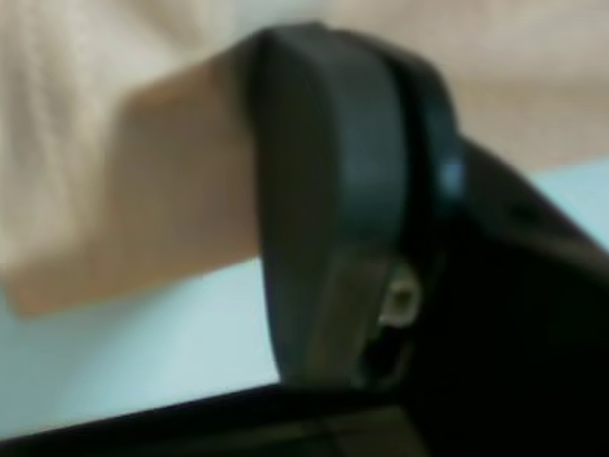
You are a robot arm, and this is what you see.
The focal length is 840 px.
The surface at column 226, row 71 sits 4.9 inches from the camera.
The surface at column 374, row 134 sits 3.4 inches from the camera.
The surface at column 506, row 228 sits 3.4 inches from the camera.
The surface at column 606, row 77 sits 5.2 inches from the camera.
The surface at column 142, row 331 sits 6.2 inches from the camera.
